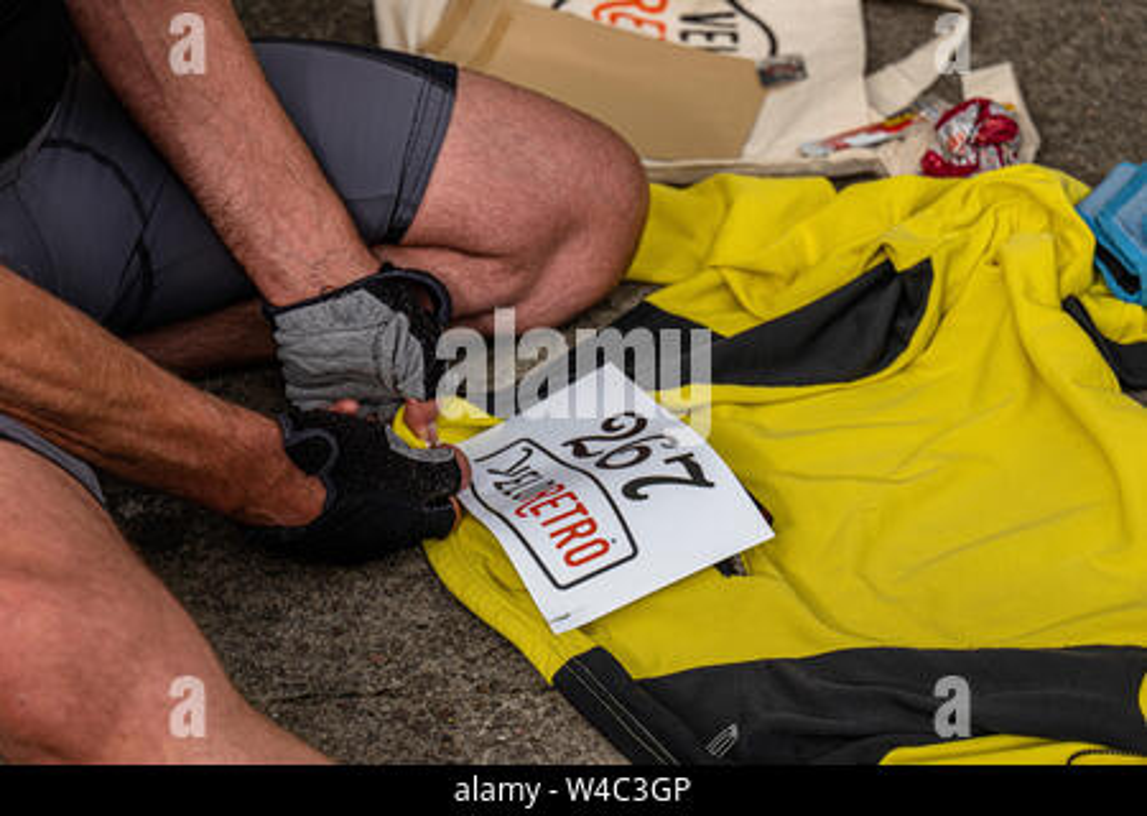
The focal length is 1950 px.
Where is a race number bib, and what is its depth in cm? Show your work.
Position in the image: (605, 498)
Edges: (475, 475), (771, 531)
Size in pixels = sqrt((771 - 475)^2 + (531 - 475)^2) = 301 px
Physical size ≈ 19.2 cm
Distance from the camera = focal length * physical size / size in pixels = 1950 * 19.2 / 301 = 124.4 cm
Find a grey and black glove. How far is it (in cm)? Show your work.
Position in the image: (363, 490)
Edges: (248, 529), (454, 493)
Size in pixels = sqrt((454 - 248)^2 + (529 - 493)^2) = 209 px
Physical size ≈ 13.0 cm
Distance from the camera = focal length * physical size / size in pixels = 1950 * 13.0 / 209 = 121.3 cm
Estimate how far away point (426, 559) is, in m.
1.277
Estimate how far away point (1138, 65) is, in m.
1.729
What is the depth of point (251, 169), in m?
1.268
